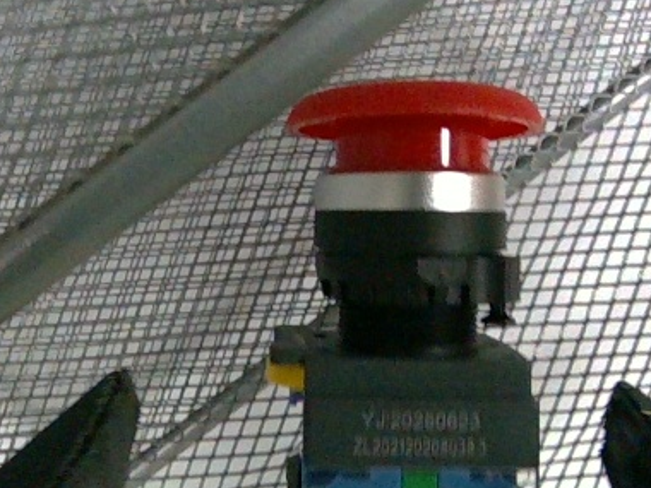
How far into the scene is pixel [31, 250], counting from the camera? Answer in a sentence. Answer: Pixel [31, 250] appears at a camera distance of 9.0 centimetres.
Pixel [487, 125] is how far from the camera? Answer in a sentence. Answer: The distance between the lens and pixel [487, 125] is 9.0 centimetres.
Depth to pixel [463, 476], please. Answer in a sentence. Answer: Pixel [463, 476] is at a depth of 8.8 centimetres.
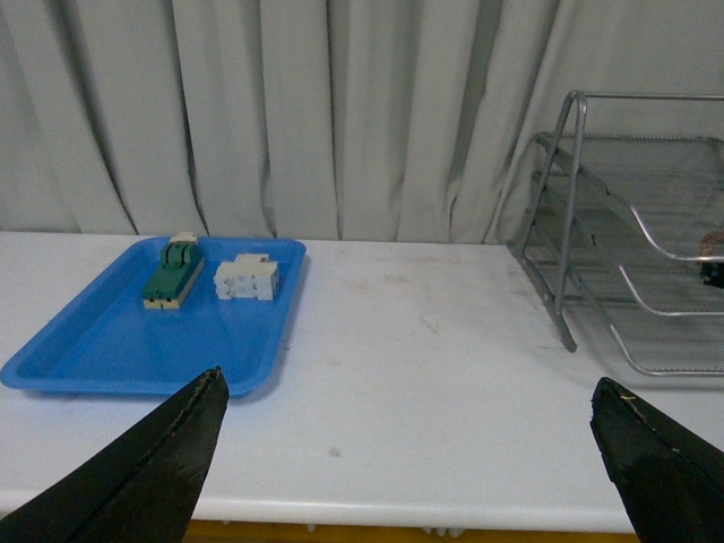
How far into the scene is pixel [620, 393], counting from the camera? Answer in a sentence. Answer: Pixel [620, 393] appears at a camera distance of 9.0 centimetres.
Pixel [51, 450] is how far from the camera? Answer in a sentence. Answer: The distance between the lens and pixel [51, 450] is 39.7 centimetres.
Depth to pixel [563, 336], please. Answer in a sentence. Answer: Pixel [563, 336] is at a depth of 54.1 centimetres.
